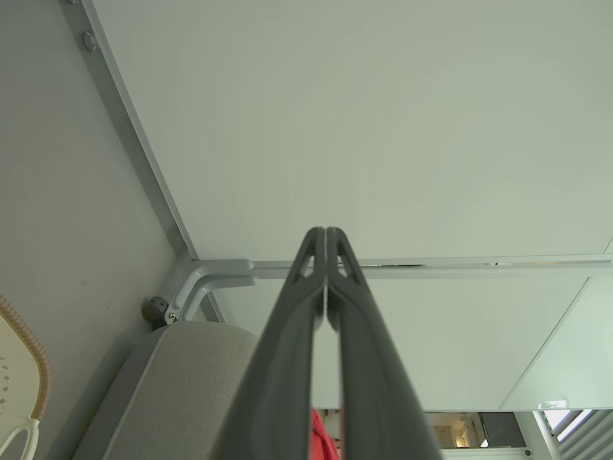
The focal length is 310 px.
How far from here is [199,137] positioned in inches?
25.76

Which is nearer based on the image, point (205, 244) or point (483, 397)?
point (205, 244)

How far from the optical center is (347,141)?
63.9 centimetres

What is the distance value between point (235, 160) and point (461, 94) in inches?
18.41

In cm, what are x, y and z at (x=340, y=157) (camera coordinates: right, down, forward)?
(7.4, -15.4, 66.4)

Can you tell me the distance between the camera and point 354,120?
1.999 feet

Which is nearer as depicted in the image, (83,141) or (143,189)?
(83,141)

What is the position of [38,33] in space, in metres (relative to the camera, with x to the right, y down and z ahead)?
(-0.435, -0.319, 0.489)

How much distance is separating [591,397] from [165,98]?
1892mm

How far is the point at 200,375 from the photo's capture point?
0.58 meters

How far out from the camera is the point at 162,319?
2.544 ft

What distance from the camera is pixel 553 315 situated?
3.064ft

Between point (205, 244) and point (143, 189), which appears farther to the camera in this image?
point (205, 244)

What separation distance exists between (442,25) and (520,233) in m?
0.52

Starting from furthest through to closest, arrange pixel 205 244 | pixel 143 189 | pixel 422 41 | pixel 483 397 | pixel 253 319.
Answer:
pixel 483 397, pixel 253 319, pixel 205 244, pixel 143 189, pixel 422 41

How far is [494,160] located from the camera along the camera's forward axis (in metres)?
0.63

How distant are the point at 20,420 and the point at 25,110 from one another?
0.43 m

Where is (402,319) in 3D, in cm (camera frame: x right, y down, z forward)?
(30.8, 28.7, 100.3)

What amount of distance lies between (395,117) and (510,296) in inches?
25.96

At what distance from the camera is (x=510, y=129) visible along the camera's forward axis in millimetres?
589

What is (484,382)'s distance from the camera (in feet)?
3.99

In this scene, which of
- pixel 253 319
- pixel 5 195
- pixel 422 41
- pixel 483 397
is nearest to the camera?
pixel 5 195

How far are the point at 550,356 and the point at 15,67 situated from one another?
160.1 centimetres
